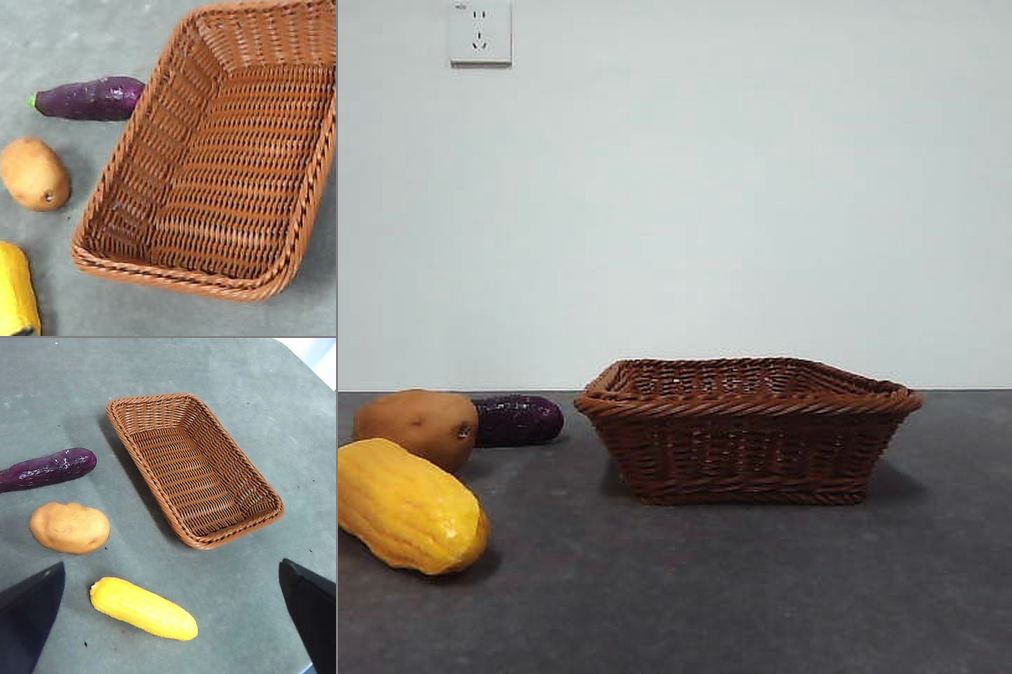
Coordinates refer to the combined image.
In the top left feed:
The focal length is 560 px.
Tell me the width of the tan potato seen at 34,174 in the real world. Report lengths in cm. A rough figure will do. It's about 6 centimeters across.
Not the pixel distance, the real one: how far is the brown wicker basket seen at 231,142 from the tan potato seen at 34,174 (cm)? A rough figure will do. Around 19 centimeters.
